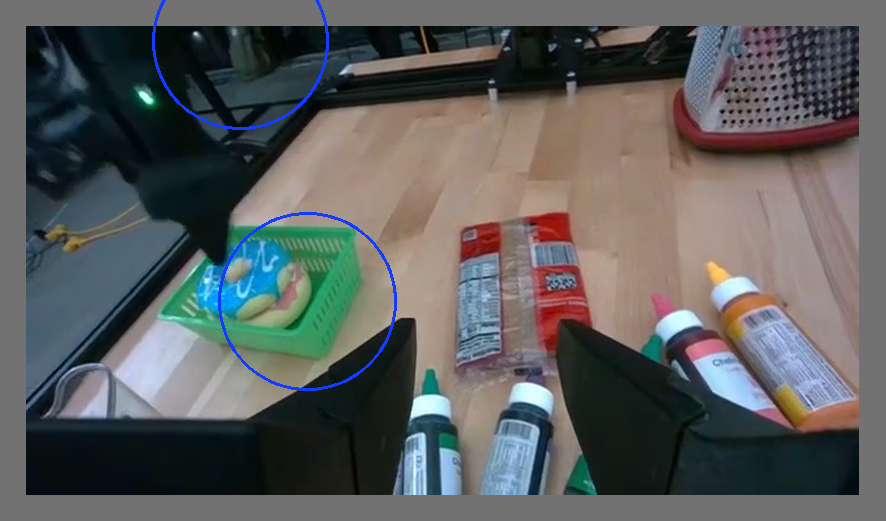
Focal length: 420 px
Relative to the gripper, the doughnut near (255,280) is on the left.
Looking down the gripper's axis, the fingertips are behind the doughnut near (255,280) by 23.0 cm.
